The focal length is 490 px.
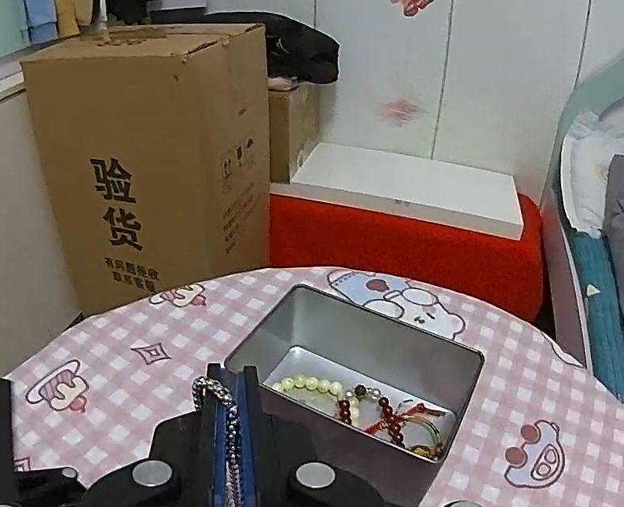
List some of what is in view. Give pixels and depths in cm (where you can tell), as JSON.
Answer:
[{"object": "tall cardboard box", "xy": [149, 163], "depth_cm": 88.7}, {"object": "tin", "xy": [386, 316]}]

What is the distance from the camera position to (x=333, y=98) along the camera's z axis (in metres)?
1.450

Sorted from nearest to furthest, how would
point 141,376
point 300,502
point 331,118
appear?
point 300,502
point 141,376
point 331,118

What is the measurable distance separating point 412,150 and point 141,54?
94.2cm

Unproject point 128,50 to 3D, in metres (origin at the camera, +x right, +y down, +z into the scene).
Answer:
(-0.325, -0.378, 0.794)

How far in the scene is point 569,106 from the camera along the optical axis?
1.228 meters

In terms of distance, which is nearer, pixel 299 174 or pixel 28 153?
pixel 28 153

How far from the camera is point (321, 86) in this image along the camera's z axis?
143.9 centimetres

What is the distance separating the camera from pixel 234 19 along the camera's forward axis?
1.229m

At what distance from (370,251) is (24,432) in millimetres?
1054

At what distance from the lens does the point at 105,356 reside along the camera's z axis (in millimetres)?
361

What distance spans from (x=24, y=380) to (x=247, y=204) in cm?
78.8

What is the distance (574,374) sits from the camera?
1.218 feet

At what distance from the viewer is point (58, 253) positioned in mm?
1122

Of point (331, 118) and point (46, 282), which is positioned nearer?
point (46, 282)

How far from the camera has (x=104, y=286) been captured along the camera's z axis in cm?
114.0

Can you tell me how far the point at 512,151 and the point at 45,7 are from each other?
1.335 m

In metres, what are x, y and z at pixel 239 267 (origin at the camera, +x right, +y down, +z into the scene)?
(-0.170, 0.033, 1.134)
